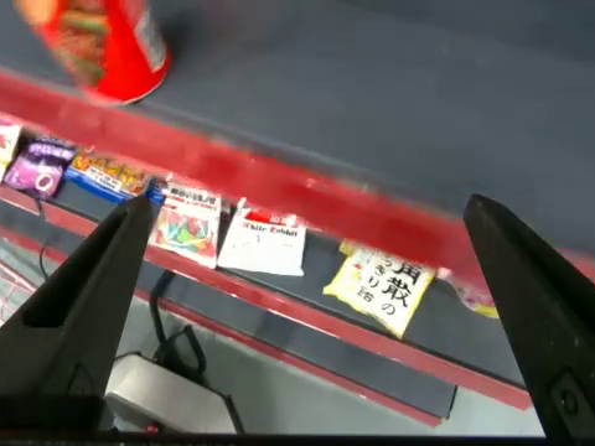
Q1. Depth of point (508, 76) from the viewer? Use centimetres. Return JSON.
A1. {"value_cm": 27.2}

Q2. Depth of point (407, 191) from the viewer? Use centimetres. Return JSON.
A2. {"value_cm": 23.8}

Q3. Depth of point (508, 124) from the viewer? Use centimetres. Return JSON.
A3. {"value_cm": 25.7}

